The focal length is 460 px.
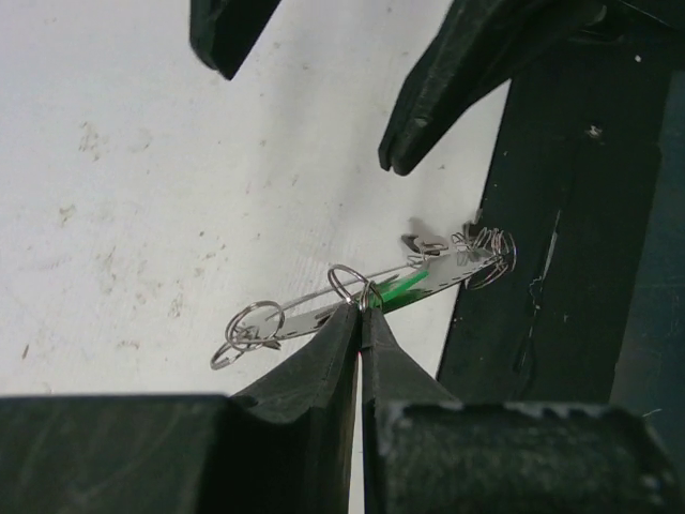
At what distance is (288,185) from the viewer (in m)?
0.402

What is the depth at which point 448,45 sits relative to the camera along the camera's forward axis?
101mm

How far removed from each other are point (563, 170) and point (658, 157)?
78 millimetres

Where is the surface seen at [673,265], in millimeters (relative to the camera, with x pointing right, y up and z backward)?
(264, -6, -347)

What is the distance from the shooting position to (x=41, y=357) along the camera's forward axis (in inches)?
16.43

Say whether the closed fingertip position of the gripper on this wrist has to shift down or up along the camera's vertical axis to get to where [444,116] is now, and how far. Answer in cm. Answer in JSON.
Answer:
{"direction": "up", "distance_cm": 5.3}

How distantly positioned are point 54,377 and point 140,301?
0.100 metres

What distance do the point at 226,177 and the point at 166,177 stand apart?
0.179ft

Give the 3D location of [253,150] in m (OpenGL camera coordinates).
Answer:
(-0.077, 0.092, -0.411)

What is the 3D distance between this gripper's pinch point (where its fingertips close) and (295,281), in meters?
0.246

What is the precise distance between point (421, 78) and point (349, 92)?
31.4 cm

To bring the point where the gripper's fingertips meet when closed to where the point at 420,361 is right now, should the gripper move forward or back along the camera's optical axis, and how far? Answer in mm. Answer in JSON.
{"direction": "forward", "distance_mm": 220}

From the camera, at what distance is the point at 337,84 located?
40.7cm

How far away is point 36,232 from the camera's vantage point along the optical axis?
0.432 m

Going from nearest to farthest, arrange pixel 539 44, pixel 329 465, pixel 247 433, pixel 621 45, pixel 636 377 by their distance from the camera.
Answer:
pixel 247 433, pixel 329 465, pixel 539 44, pixel 636 377, pixel 621 45

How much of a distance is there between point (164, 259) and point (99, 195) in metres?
0.087

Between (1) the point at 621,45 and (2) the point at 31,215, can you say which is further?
(2) the point at 31,215

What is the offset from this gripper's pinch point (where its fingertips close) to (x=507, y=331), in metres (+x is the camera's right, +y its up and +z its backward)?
(0.126, -0.041, -0.211)

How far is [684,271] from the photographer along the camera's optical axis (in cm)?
34.5

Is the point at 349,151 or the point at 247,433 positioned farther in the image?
the point at 349,151

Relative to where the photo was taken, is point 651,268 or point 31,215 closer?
point 651,268

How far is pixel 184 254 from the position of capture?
409 millimetres

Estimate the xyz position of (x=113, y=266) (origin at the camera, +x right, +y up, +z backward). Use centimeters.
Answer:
(-19.8, -0.8, -41.7)

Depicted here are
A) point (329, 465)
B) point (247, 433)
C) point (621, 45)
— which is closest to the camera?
point (247, 433)

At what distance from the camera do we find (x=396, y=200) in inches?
15.23

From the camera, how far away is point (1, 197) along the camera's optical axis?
44.2 cm

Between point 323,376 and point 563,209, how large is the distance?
336mm
